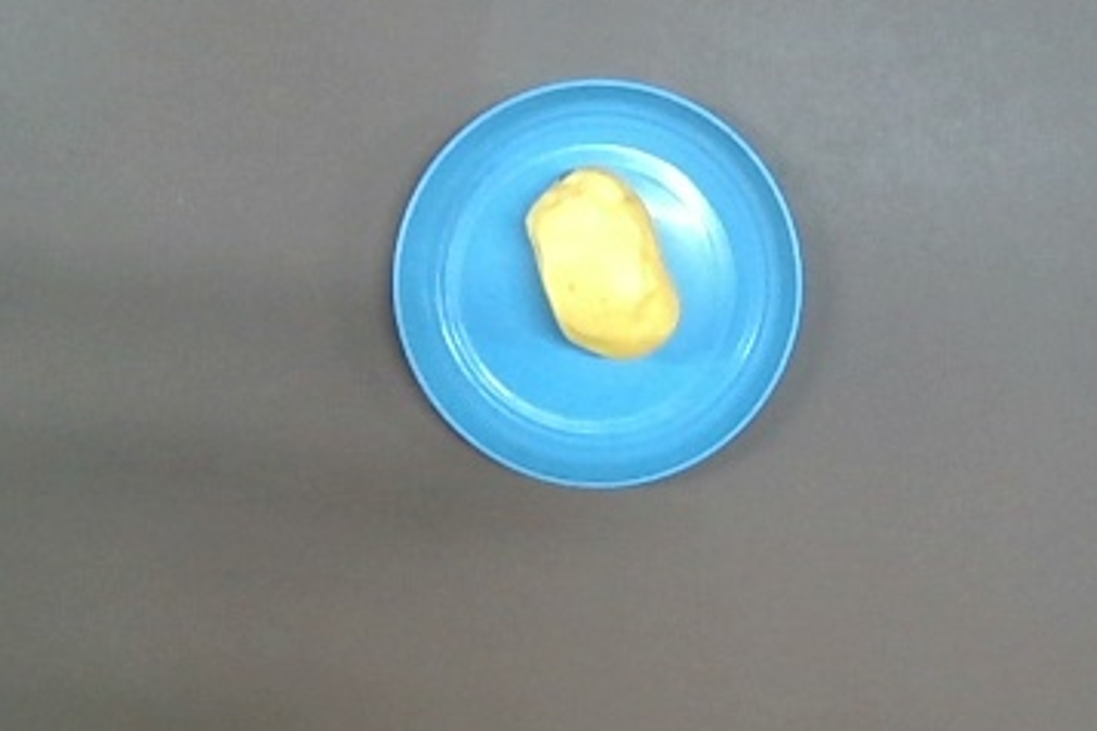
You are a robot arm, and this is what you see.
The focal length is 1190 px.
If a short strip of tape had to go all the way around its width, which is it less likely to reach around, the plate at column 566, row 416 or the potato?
the plate
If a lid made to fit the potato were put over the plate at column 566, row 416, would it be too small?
yes
